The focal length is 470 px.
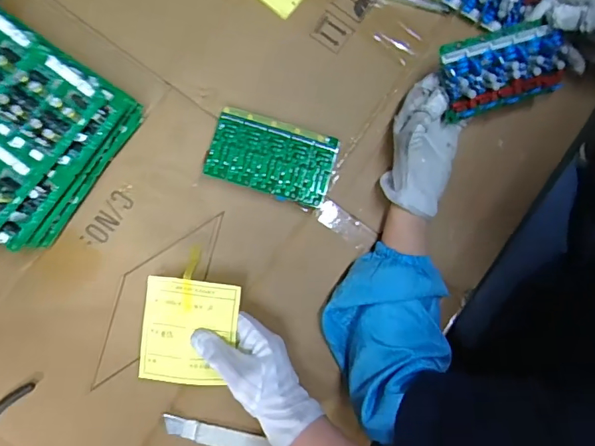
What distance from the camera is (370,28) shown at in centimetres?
53.6

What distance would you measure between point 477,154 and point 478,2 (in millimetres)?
161

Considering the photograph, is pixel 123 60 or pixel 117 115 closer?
pixel 117 115

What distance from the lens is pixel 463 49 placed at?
461 mm

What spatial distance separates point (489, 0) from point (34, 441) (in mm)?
663

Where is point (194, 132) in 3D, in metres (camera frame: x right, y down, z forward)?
(-0.113, -0.100, 0.523)

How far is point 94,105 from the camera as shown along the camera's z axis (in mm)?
420

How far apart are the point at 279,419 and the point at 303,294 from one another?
137 millimetres

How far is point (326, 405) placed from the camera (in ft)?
1.69

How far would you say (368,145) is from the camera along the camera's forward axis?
0.53m

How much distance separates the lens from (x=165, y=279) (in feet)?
1.58

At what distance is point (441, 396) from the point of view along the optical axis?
41.2 cm

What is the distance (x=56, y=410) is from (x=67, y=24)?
41.5 cm

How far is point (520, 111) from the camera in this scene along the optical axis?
533mm

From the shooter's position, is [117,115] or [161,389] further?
[161,389]

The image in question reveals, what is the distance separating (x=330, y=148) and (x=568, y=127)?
272mm

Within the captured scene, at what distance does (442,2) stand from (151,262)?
436mm

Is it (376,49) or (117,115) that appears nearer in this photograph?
(117,115)

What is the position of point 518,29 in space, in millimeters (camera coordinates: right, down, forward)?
(218, -191, 468)

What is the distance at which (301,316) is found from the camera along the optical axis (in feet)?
1.72

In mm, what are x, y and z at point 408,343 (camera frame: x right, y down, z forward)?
(108, 117, 460)
